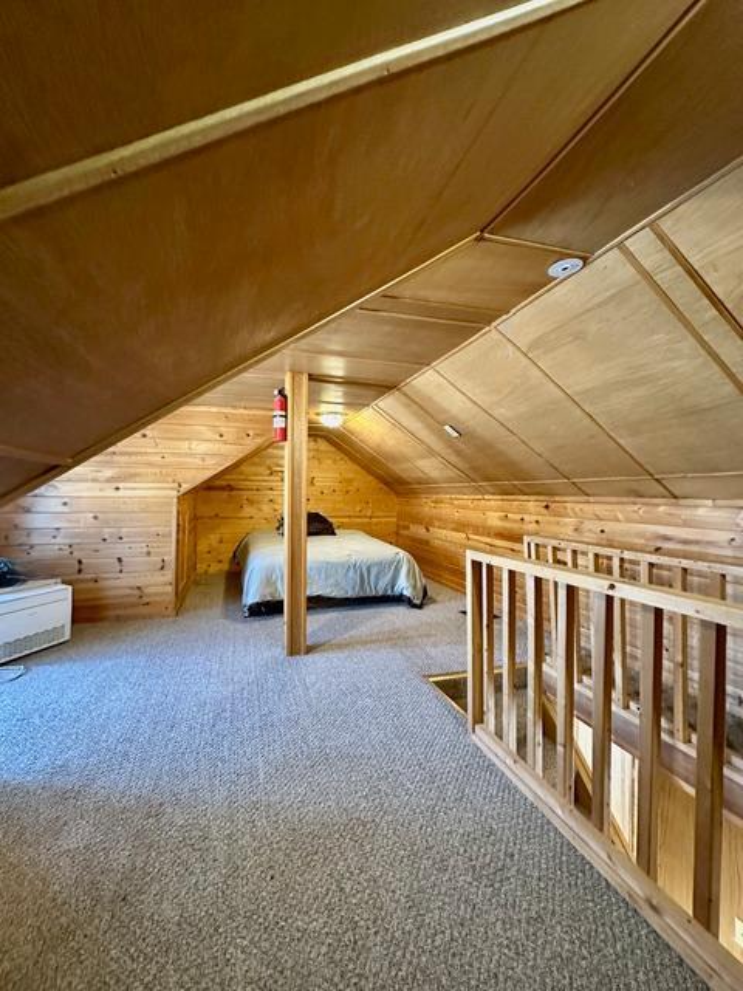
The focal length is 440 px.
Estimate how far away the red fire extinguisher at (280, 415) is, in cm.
307.4
